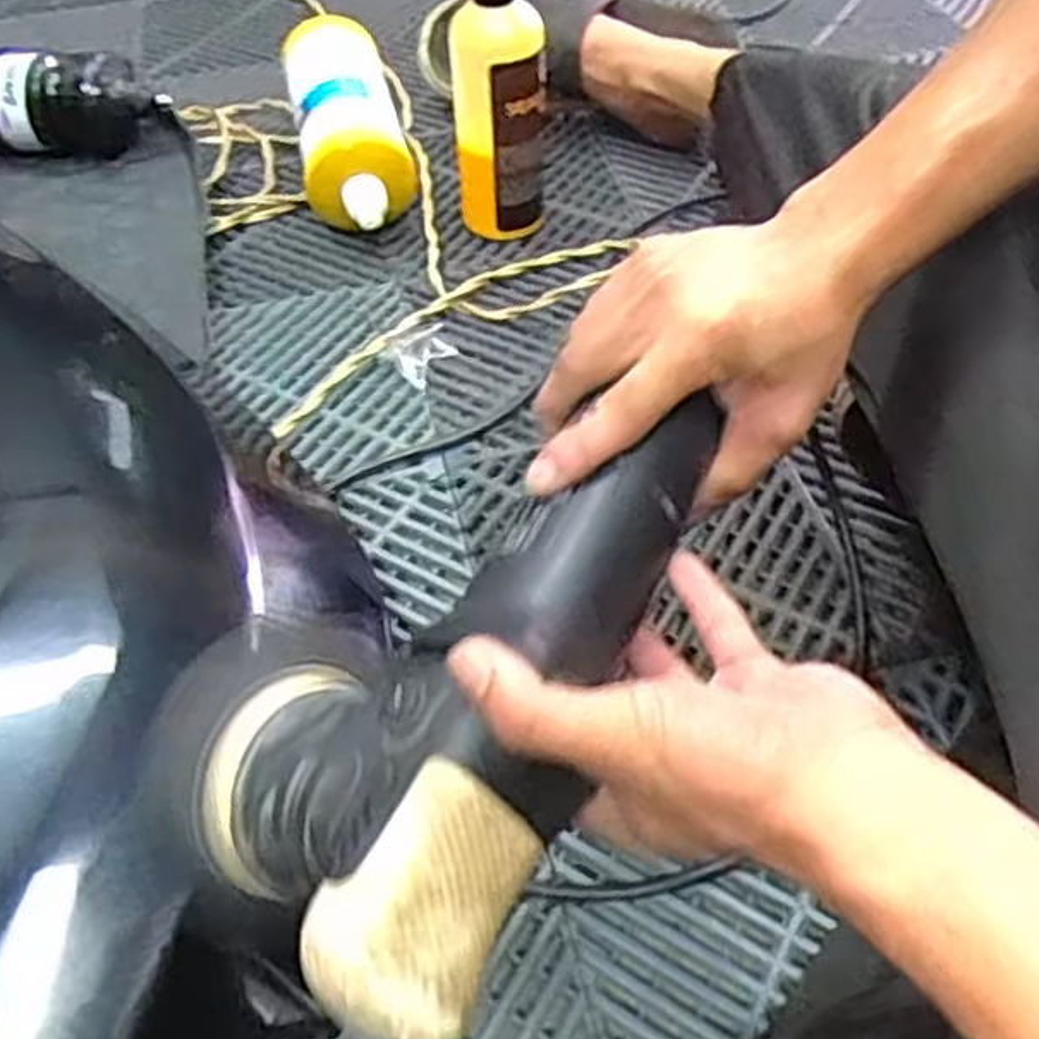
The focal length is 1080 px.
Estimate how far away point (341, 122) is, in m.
0.831
